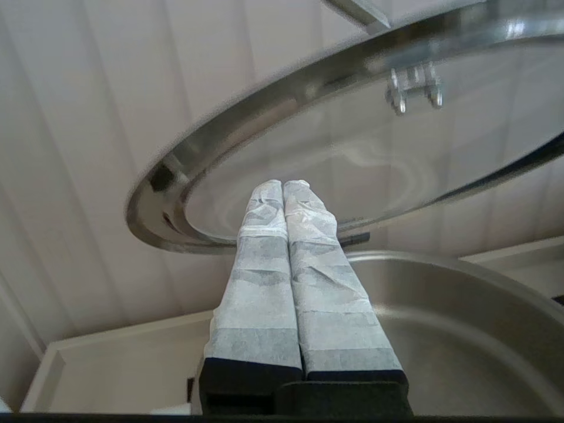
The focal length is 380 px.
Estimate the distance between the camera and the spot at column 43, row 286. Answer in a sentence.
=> That's 46.8 cm.
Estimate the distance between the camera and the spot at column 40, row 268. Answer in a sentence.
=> That's 45.5 cm.
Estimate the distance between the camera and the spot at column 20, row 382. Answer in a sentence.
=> That's 46.5 cm.
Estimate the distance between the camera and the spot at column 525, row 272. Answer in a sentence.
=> That's 55.0 cm.
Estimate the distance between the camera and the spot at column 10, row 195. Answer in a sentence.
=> That's 40.3 cm.
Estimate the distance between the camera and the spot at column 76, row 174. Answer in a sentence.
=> That's 40.7 cm.
